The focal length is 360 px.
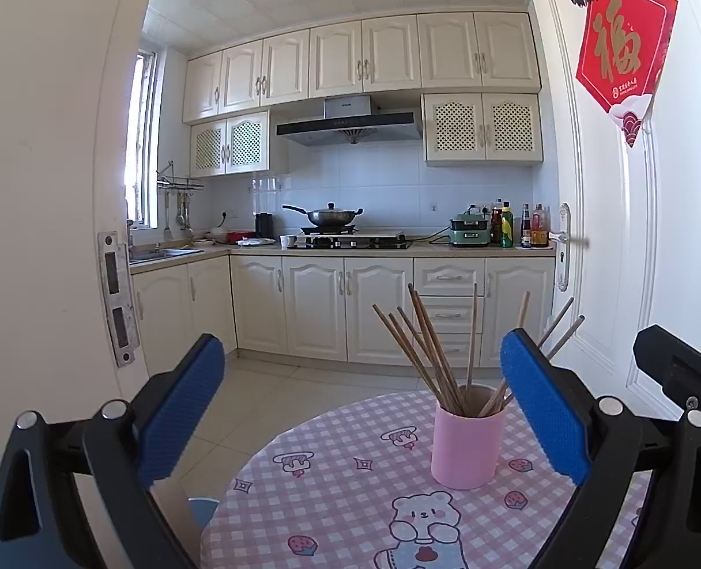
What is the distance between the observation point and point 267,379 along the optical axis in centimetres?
210.2

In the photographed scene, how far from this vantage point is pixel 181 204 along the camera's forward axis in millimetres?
2485

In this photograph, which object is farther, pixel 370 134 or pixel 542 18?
pixel 370 134

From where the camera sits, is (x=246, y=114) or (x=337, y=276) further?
(x=246, y=114)

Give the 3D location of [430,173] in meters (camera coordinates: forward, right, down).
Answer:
(2.316, 0.548, -0.754)

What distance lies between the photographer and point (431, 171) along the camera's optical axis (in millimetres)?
2311

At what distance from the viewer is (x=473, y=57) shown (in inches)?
68.27

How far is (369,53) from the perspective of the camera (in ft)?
6.201

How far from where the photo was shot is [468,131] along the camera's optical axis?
6.371 ft

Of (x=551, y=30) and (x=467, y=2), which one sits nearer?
(x=551, y=30)

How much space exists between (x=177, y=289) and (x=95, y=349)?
5.476 ft

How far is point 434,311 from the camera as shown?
198.2cm

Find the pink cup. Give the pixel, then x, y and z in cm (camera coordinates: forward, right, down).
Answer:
(467,447), at (33.9, 12.1, 17.8)

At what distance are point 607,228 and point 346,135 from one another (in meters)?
1.867

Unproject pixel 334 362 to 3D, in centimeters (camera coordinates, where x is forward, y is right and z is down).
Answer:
(223.0, -10.1, 49.7)

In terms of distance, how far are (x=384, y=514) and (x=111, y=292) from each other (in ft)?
1.202

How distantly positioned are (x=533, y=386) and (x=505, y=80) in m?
2.213

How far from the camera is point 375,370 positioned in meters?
2.160
